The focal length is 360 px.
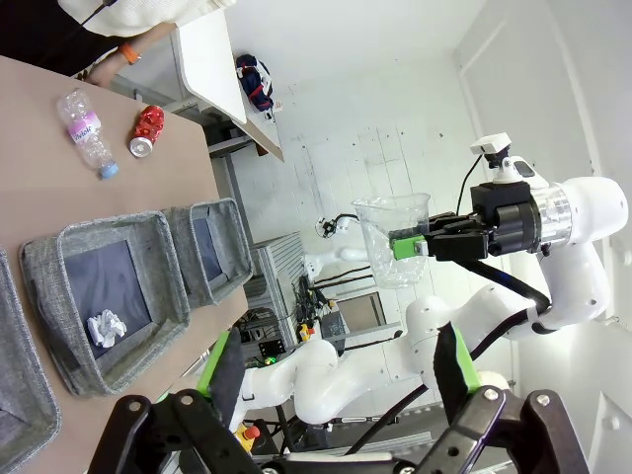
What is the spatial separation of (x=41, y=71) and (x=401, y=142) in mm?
3225

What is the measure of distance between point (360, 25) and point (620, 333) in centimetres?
278.4

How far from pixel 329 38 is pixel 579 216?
8.624 feet

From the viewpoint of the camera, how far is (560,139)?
76.36 inches

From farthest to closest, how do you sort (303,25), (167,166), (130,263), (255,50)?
1. (255,50)
2. (303,25)
3. (167,166)
4. (130,263)

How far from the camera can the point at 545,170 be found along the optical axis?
2.23 m

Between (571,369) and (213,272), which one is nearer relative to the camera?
(213,272)

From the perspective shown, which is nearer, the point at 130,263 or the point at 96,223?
the point at 96,223

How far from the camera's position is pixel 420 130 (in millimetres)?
3269

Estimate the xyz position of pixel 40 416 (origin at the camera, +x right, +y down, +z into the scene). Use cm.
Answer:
(-31.3, 19.3, 27.8)

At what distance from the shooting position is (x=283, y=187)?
3.42 metres

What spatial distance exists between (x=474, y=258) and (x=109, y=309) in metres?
0.53

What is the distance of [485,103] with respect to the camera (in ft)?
9.61

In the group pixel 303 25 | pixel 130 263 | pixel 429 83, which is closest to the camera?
pixel 130 263

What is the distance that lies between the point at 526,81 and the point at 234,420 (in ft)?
8.86

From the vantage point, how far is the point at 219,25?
141.7 cm

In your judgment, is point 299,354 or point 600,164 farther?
point 600,164

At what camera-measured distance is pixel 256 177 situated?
3435mm

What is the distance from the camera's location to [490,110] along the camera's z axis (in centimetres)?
286.8

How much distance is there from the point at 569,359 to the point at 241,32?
3488mm

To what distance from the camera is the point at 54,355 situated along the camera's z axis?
0.36 m

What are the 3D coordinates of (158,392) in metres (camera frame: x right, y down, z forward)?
(-0.294, 0.271, 0.570)

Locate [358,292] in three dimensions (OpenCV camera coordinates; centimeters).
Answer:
(35.7, 43.9, 319.7)
